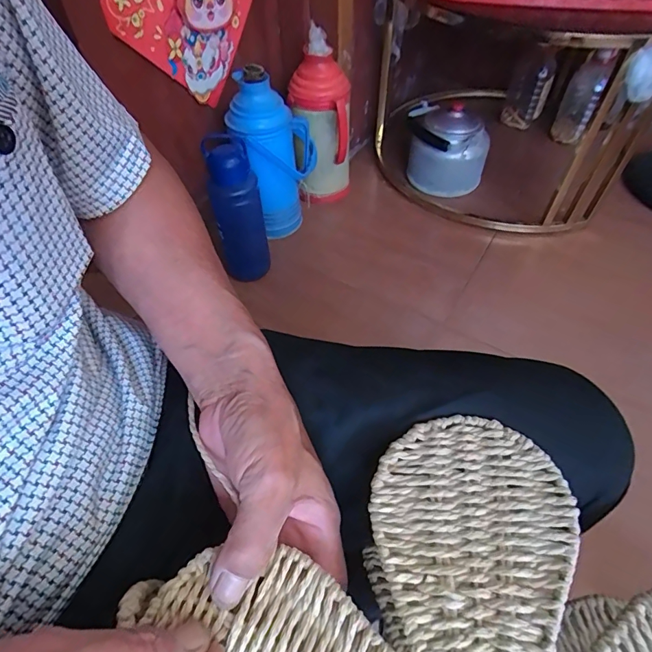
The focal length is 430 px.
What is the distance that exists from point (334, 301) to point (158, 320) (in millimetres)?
732

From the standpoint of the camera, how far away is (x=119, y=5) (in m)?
0.723

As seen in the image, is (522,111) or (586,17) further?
(522,111)

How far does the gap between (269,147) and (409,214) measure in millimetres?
472

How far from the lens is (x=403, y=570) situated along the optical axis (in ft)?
0.795

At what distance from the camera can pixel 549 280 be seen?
105.8 centimetres

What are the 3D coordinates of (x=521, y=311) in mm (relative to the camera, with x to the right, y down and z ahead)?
(451, -32, 1000)

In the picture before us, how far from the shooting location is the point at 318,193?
1173 millimetres

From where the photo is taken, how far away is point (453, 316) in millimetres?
1004

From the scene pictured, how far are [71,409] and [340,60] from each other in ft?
3.511

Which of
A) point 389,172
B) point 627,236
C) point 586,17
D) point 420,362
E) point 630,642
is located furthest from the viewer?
point 389,172

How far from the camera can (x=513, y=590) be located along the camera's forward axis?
0.230 m

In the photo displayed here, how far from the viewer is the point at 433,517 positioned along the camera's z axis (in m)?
0.256

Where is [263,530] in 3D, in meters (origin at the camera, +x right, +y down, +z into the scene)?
(-0.033, 0.109, 0.231)

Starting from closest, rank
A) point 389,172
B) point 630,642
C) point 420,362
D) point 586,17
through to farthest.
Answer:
point 630,642 → point 420,362 → point 586,17 → point 389,172

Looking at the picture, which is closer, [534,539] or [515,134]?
[534,539]

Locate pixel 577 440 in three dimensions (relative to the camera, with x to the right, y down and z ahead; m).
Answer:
(0.160, 0.072, 0.275)

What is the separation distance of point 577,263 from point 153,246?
1057 mm

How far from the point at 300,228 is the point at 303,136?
23.4 centimetres

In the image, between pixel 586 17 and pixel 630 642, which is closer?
pixel 630 642

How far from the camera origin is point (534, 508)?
0.831ft

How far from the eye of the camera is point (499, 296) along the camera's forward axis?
1.037m
